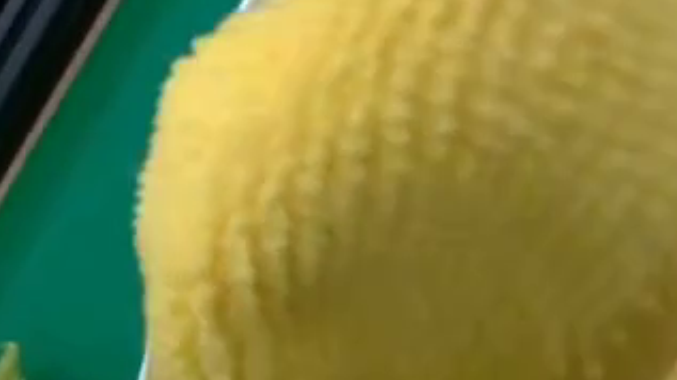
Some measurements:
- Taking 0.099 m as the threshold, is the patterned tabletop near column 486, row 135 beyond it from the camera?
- No patterned tabletop in view, so I can't say.
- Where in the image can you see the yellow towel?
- column 479, row 240
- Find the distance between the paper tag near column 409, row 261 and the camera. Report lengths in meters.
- I can't answer that: there isn't a paper tag in the photo.
